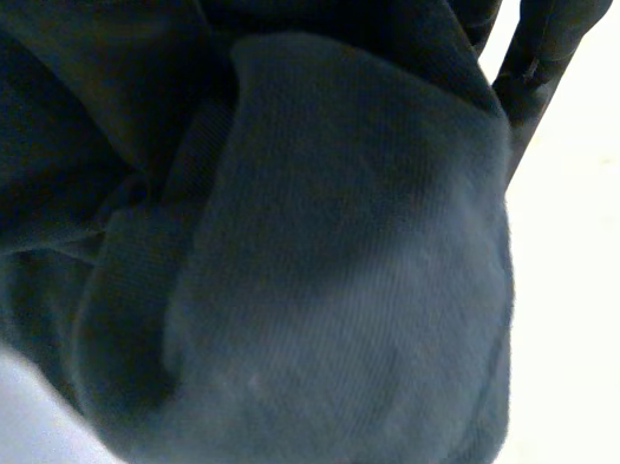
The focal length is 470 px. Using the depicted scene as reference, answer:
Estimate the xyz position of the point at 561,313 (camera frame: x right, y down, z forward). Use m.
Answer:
(0.285, 0.092, 0.518)

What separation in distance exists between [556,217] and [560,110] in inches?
5.36

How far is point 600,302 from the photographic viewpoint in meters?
0.507

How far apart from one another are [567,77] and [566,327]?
0.306 meters

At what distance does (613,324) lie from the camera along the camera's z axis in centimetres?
49.9

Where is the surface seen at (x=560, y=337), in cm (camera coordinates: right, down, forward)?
(28.2, 11.8, 51.4)

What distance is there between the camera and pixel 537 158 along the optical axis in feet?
1.815

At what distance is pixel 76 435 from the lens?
0.216m

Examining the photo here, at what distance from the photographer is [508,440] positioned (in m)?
0.515

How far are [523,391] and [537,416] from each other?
0.028m

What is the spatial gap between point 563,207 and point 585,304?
0.113 m

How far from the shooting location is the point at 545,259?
53.3cm

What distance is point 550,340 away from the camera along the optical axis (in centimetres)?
51.7

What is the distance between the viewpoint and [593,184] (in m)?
0.528

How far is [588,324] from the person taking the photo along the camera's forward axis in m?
0.507

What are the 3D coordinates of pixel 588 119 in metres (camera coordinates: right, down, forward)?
(0.338, -0.136, 0.541)
